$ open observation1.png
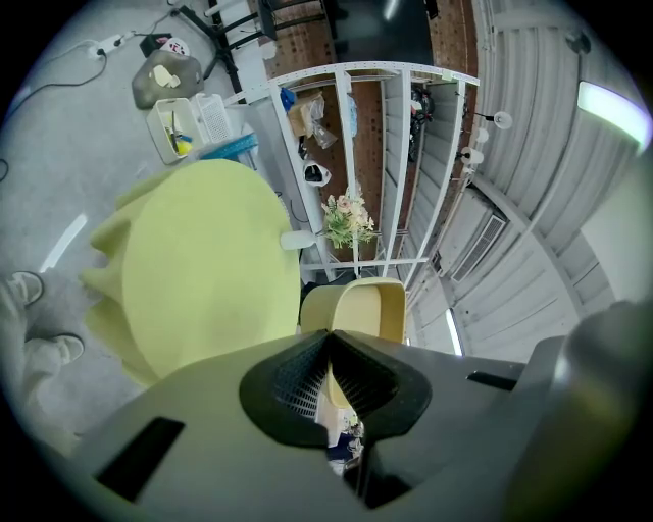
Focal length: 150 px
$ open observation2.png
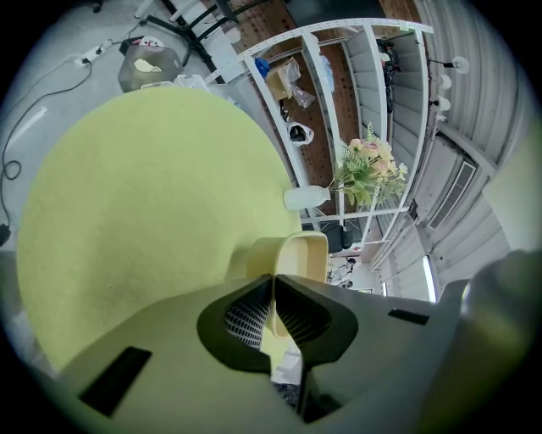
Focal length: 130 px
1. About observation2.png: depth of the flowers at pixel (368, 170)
approximately 0.8 feet
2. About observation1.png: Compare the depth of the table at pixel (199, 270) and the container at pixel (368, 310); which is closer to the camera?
the container
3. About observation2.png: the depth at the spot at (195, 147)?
approximately 0.4 feet
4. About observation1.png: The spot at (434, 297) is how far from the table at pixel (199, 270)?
approximately 14.7 feet
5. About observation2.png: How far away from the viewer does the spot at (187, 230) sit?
approximately 0.4 feet
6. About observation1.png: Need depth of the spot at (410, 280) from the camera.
approximately 12.7 feet
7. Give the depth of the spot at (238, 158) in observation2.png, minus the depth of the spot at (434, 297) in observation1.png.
-10.6 feet
